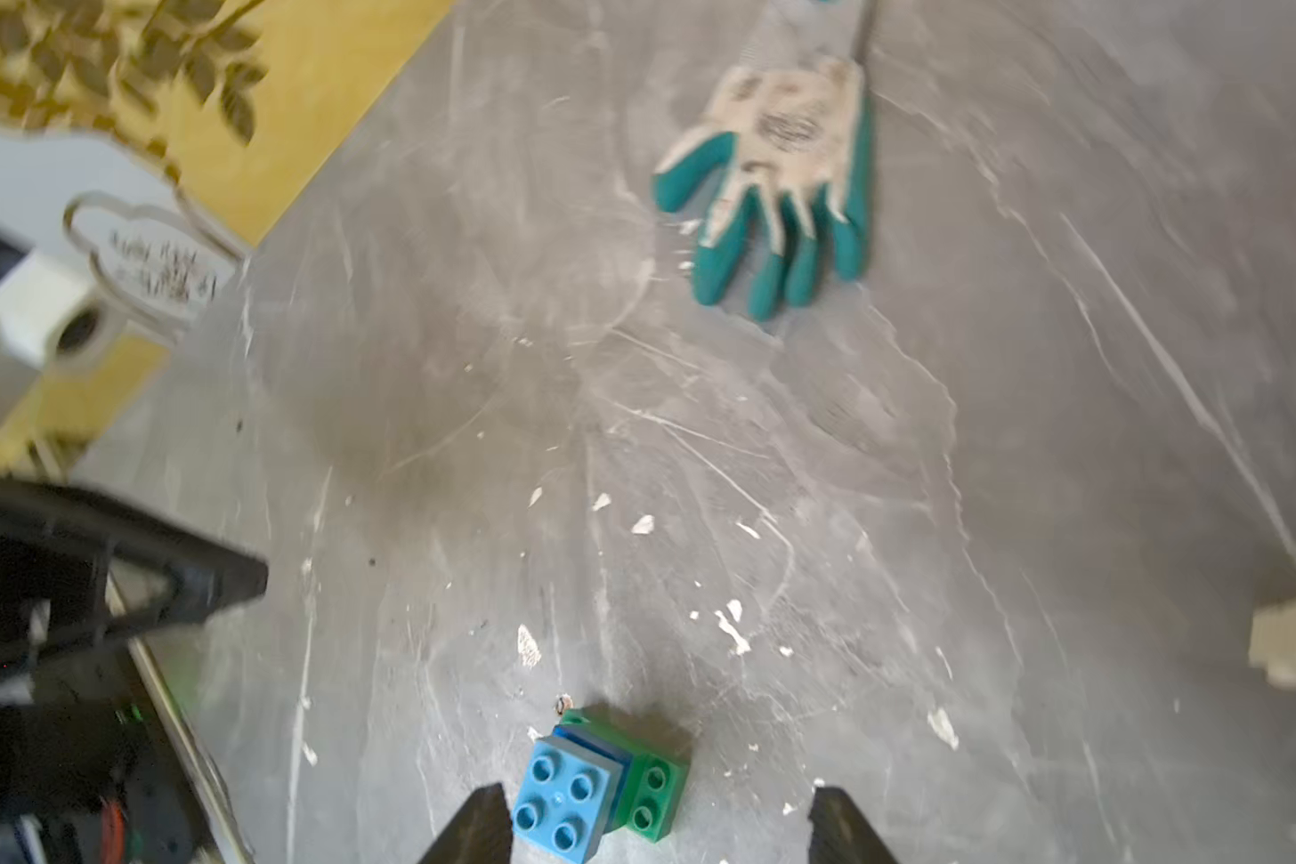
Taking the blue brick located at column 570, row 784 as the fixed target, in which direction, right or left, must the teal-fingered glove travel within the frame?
left

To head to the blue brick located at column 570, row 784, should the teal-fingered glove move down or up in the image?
down

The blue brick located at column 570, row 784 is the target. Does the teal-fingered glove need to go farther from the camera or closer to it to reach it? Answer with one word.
closer

